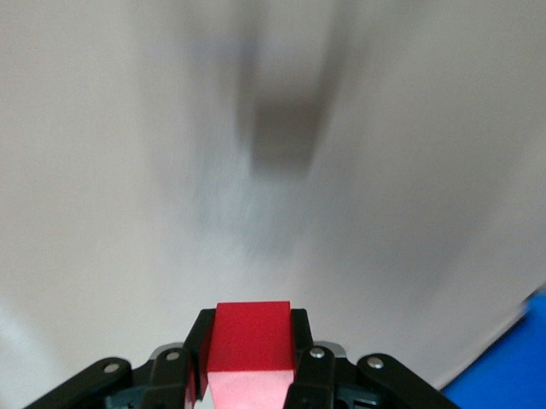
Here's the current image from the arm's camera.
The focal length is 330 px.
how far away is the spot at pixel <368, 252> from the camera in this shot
257 millimeters.
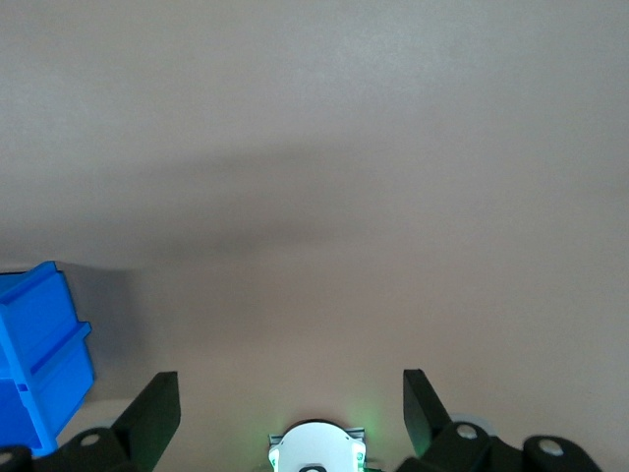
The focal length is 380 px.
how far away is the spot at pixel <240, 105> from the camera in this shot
531 millimeters.
